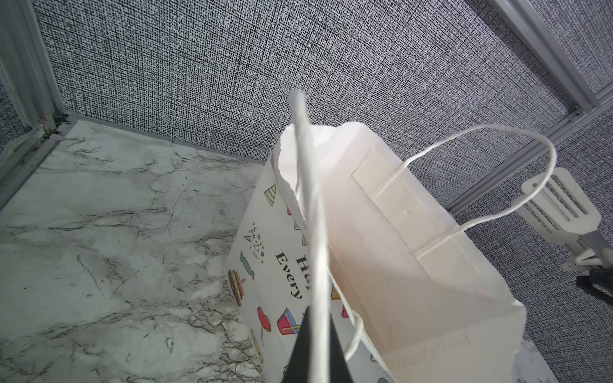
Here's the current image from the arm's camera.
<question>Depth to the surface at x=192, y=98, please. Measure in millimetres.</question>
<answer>about 430 millimetres</answer>
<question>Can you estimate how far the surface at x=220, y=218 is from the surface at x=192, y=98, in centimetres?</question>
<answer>about 24 centimetres</answer>
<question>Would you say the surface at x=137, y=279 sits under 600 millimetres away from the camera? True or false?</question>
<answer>true</answer>
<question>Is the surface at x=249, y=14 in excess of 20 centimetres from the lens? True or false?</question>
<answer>true</answer>
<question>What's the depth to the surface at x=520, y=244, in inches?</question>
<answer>about 27 inches</answer>
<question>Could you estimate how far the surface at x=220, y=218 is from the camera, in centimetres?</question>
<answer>about 38 centimetres</answer>
